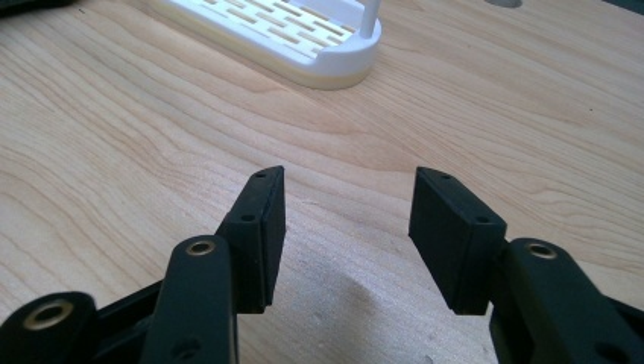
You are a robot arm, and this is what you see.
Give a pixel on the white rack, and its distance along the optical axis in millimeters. [290, 37], 196 mm
